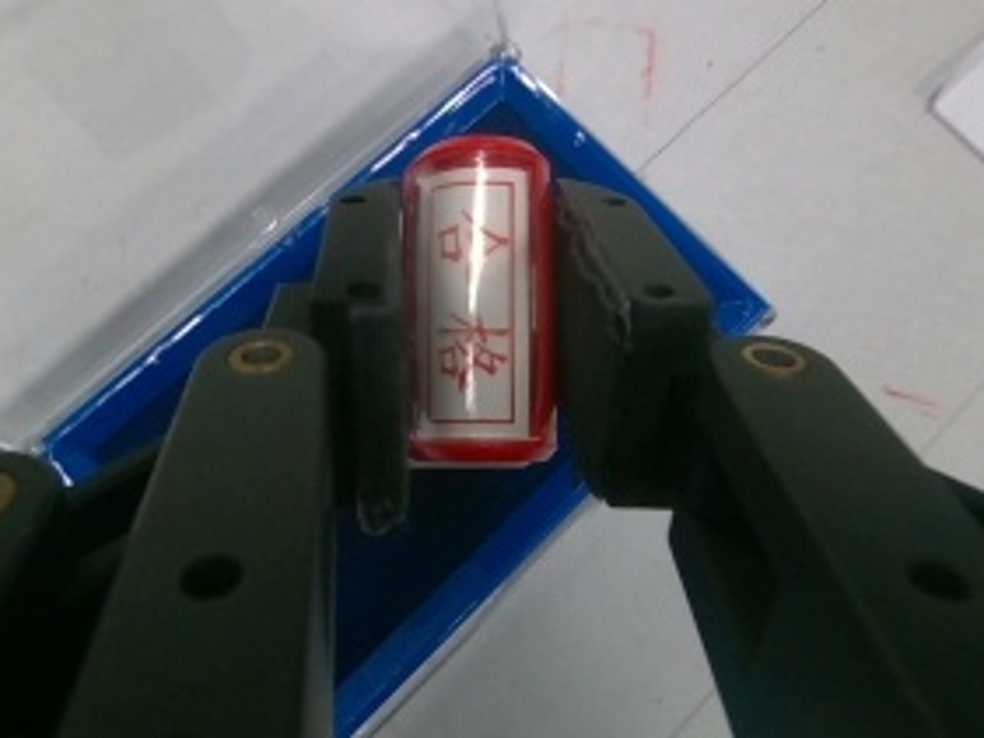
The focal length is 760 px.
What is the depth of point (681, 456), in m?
0.087
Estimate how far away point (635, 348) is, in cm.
8.3
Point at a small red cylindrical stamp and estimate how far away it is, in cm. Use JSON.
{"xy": [477, 183], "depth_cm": 10.7}
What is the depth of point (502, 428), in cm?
10.4
